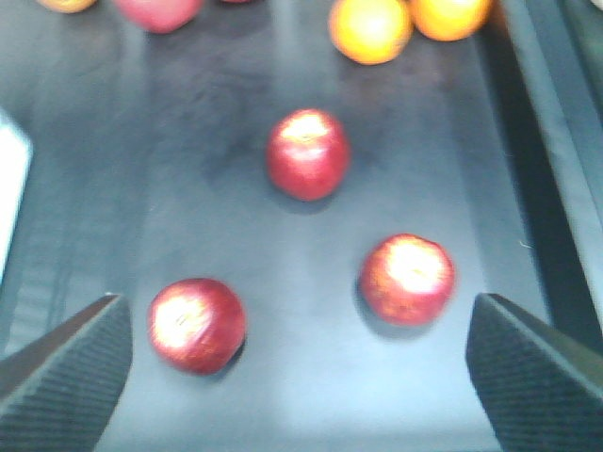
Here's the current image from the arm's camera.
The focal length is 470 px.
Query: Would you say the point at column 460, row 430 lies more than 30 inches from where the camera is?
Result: No.
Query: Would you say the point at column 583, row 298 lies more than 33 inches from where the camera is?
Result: No.
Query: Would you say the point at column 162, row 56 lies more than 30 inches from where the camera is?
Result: No.
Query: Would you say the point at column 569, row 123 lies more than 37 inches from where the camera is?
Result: No.
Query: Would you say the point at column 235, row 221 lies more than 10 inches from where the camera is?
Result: Yes.
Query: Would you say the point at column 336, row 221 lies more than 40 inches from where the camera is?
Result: No.
